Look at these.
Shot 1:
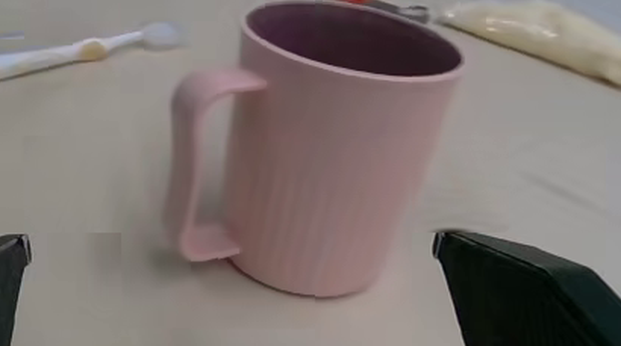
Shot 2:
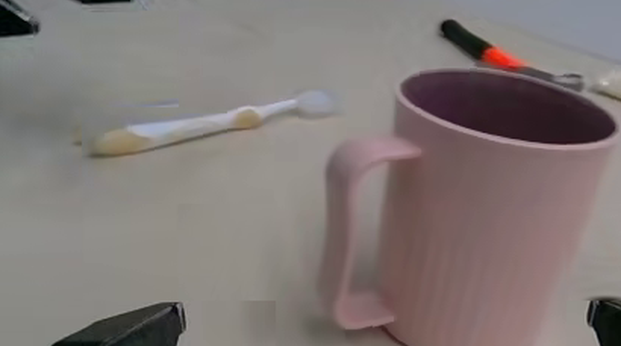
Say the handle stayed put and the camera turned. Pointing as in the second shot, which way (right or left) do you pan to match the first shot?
Right.
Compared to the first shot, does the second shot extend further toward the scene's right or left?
Left.
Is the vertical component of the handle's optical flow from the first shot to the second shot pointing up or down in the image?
Down.
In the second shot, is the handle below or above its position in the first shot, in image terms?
Below.
